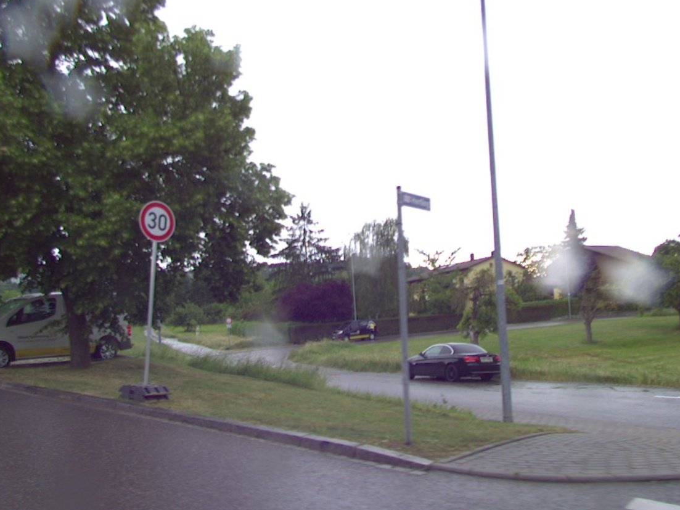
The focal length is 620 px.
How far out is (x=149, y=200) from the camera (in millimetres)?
11458

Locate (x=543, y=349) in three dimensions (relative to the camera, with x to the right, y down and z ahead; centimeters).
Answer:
(1323, 598, 3998)

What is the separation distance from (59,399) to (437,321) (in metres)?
55.2

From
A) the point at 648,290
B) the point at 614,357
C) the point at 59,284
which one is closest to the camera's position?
the point at 59,284

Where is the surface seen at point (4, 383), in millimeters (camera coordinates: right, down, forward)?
(-6425, 2389, 11531)

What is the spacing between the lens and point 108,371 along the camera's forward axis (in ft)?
44.2

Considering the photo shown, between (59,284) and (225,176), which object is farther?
(59,284)

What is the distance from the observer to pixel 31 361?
14.7m

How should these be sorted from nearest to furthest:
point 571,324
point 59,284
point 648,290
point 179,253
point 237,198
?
point 179,253 → point 237,198 → point 59,284 → point 648,290 → point 571,324

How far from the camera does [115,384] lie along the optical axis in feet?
37.9

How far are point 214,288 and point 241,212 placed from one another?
1.96 m

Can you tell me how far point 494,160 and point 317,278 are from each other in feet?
189

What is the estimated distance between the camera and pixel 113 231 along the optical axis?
1016 cm

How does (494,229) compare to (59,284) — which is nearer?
(494,229)

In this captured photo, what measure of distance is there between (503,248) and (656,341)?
36.2 meters

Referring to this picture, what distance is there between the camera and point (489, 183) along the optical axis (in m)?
10.2

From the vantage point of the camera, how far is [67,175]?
10.9 meters

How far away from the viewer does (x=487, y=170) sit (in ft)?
34.8

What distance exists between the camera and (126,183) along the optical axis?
11128 millimetres

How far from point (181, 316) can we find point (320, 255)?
50438 millimetres

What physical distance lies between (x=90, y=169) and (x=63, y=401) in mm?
3940

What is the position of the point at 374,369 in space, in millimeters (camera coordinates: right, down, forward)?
(1705, 5596, 30521)

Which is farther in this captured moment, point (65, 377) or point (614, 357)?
point (614, 357)
